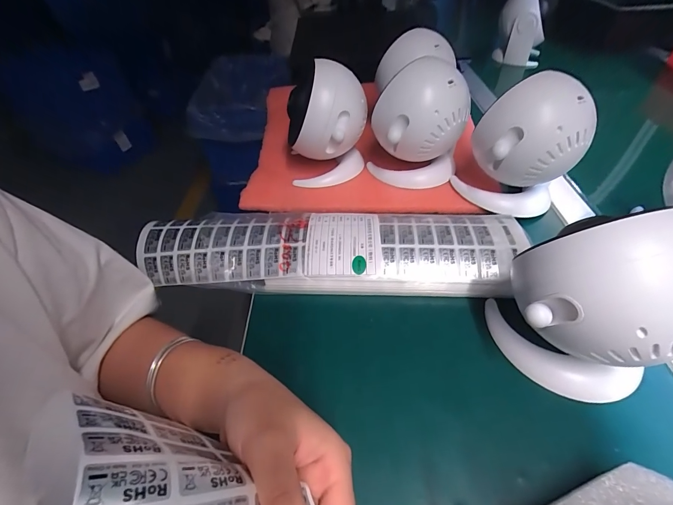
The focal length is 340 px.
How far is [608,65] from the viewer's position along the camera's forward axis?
802 mm

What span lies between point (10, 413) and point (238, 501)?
130mm

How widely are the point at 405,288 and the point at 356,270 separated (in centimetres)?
5.1

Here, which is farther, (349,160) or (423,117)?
(349,160)

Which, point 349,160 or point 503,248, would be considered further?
point 349,160

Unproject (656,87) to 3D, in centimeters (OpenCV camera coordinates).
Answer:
(74.3, -38.3, 78.8)

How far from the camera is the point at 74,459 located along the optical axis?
19.4 cm

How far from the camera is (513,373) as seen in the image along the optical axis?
0.28 m

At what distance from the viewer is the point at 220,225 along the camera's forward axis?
373mm

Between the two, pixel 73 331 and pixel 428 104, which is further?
pixel 428 104

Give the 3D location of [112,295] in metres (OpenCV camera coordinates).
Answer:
(-0.201, 0.039, 0.305)

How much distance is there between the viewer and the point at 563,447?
237mm

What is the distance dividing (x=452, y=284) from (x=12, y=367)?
0.32m

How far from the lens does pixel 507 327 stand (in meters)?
0.30

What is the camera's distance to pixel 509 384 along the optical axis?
271mm

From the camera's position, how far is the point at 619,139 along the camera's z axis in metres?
0.89

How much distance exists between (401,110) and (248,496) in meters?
0.36

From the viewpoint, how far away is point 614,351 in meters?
0.20

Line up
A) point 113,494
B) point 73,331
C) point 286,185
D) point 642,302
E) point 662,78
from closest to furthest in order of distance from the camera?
point 113,494, point 642,302, point 73,331, point 286,185, point 662,78

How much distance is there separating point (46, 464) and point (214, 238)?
22.3 centimetres

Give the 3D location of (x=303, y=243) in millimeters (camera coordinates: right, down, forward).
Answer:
(-33, -9, 346)

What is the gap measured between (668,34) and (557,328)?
0.93 meters

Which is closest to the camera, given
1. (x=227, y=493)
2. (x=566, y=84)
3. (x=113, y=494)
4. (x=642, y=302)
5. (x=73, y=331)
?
(x=113, y=494)
